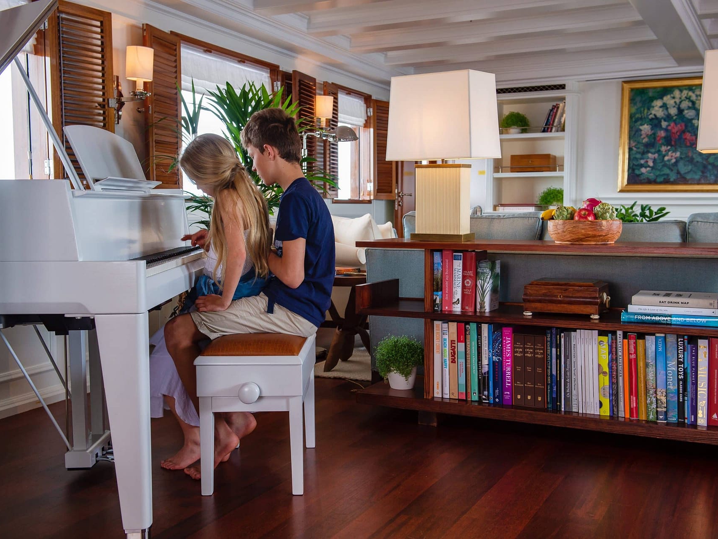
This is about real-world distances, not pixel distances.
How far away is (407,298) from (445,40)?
3.47 meters

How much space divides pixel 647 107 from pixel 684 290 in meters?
4.95

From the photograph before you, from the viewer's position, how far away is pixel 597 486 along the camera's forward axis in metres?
2.30

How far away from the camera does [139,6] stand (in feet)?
14.2

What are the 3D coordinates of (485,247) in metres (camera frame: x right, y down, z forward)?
(0.51, -0.09, 2.82)

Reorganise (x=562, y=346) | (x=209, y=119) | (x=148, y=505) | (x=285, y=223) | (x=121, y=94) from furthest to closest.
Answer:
(x=209, y=119), (x=121, y=94), (x=562, y=346), (x=285, y=223), (x=148, y=505)

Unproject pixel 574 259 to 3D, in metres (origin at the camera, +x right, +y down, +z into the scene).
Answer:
(0.94, -0.05, 3.08)

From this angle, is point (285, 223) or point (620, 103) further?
point (620, 103)

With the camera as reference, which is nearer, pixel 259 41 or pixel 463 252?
pixel 463 252

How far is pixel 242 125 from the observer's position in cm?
398

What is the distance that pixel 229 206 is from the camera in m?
2.24

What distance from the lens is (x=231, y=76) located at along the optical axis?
532 centimetres

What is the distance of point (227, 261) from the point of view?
87.1 inches

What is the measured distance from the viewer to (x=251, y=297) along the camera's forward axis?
2345mm

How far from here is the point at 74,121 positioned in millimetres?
3769

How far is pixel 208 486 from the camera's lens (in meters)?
2.22

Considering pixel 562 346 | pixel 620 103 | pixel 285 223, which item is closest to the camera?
pixel 285 223

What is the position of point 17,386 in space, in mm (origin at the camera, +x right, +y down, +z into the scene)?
(-1570, 538, 3254)

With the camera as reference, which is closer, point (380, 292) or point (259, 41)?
point (380, 292)

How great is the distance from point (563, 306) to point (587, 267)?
378 mm

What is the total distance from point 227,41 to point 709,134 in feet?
12.1

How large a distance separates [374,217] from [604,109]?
2.70m

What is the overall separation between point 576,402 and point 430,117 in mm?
1287
